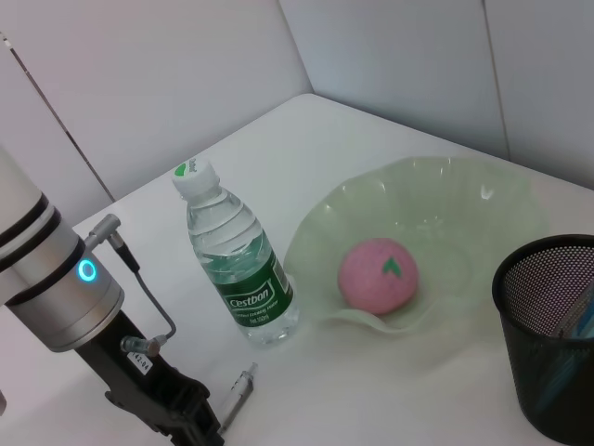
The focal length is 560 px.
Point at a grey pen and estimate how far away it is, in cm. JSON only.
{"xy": [237, 395], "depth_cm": 46.1}
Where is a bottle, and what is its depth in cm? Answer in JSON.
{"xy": [237, 263], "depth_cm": 45.0}
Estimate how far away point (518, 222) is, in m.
0.470
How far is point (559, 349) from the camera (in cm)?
29.8
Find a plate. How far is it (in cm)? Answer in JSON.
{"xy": [445, 218], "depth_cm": 54.1}
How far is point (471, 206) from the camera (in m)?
0.523
